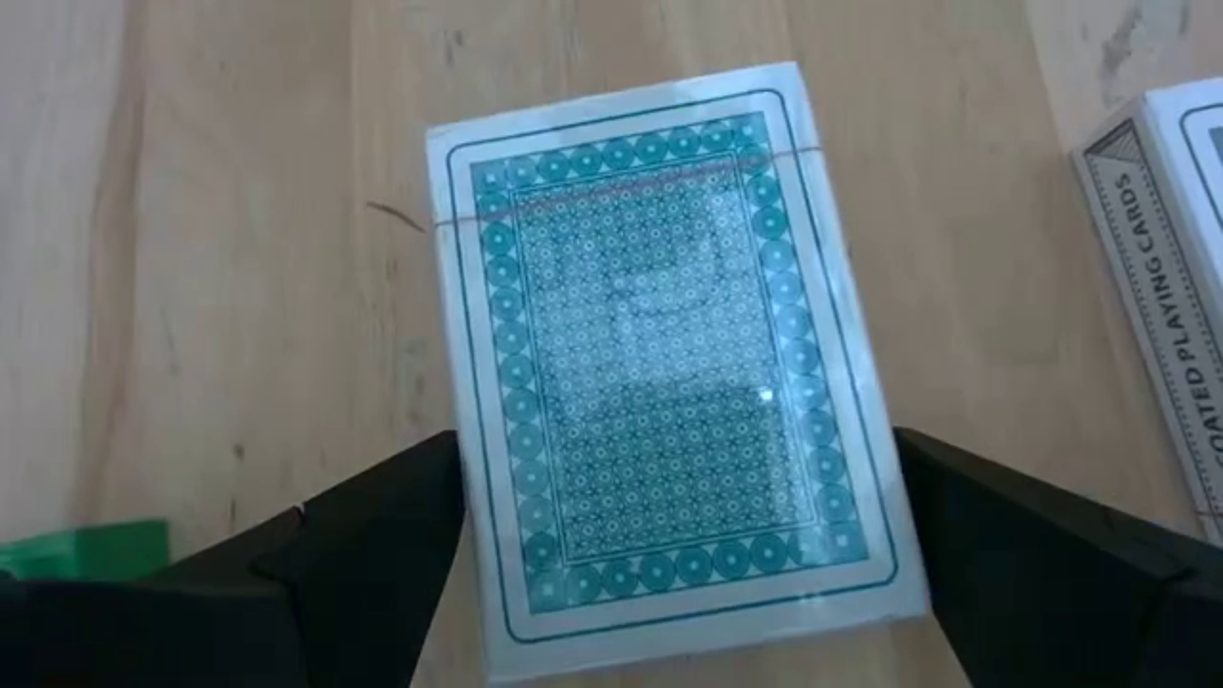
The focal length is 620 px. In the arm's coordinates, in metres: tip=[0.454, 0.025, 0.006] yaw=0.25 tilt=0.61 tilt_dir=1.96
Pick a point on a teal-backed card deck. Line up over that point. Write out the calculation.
Teal-backed card deck: at (667, 364)
Spot straight below the gripper: (673, 452)
Offset right in the picture ≈ -0.001 m
Offset up in the picture ≈ 0.013 m
Picture right, in the arm's axes = (cos(yaw), sin(yaw)) = (cos(0.25), sin(0.25)) = (0.969, 0.247)
Picture up, in the arm's axes = (-sin(yaw), cos(yaw)) = (-0.247, 0.969)
Move = offset right × picture right + offset up × picture up = -0.001 × (0.969, 0.247) + 0.013 × (-0.247, 0.969) = (-0.004, 0.012) m
Goal = tip + move = (0.454, 0.025) + (-0.004, 0.012) = (0.450, 0.037) m
Distance to move = √((-0.004)² + 0.012²) = 0.013 m
Lined up to begin with (within 0.02 m)? 0.013 < 0.02, so yes
